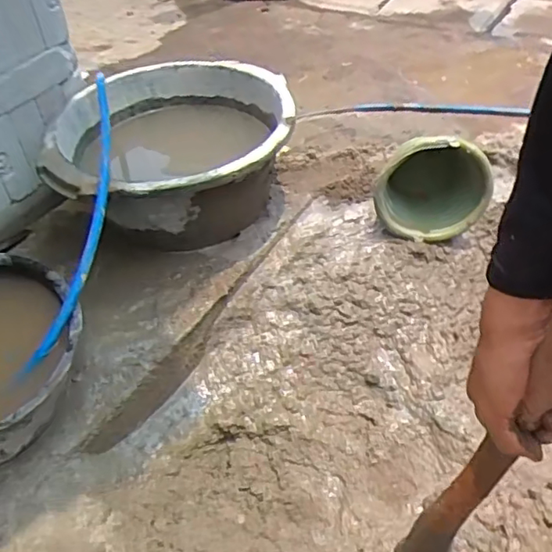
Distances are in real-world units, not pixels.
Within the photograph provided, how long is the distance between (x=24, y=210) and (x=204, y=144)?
1.644ft

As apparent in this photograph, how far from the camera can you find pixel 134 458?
3.454 feet

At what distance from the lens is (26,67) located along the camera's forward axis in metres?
1.210

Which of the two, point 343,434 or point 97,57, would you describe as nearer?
point 343,434

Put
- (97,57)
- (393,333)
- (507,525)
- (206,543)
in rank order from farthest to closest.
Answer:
(97,57) > (393,333) > (206,543) > (507,525)

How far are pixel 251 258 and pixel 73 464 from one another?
560 mm

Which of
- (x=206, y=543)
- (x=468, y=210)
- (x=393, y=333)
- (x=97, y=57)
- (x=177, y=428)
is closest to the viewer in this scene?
(x=206, y=543)

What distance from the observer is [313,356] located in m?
1.248

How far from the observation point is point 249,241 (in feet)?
4.321

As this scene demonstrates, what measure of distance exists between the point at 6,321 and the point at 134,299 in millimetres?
262

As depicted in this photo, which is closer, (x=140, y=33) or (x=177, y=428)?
(x=177, y=428)

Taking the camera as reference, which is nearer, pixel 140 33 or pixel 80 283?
pixel 80 283

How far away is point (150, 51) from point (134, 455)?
185.7 centimetres

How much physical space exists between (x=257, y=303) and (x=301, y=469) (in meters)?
0.361

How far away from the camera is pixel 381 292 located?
132.6 cm

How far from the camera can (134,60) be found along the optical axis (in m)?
2.292

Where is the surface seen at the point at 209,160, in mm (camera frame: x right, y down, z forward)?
(-187, -326, 1620)

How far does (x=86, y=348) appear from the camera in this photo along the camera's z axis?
1.090 metres

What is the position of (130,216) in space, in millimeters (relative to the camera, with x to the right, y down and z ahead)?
(-297, -123, 1176)

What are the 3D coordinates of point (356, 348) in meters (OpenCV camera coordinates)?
(0.178, 0.161, 1.276)

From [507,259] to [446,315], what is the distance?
92.7 cm

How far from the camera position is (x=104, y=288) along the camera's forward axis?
1182 mm

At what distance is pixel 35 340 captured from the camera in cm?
98.5
